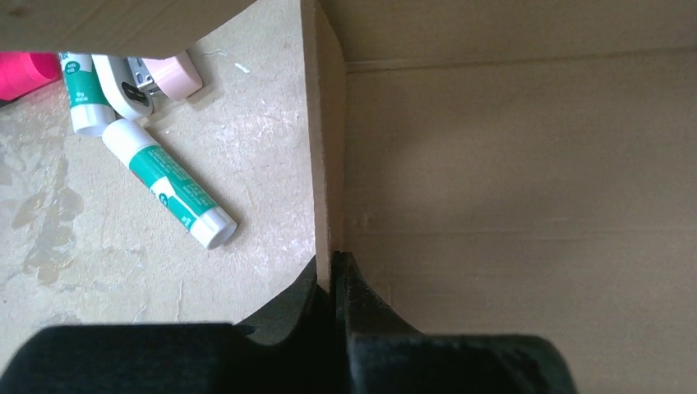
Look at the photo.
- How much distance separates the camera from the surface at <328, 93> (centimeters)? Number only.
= 13.9
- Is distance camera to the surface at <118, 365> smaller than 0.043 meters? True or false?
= True.
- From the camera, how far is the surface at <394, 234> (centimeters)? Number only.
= 16.9
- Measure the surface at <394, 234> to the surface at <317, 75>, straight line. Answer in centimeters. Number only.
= 8.1
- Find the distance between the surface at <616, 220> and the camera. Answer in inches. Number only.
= 6.1
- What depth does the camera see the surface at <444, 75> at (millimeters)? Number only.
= 165
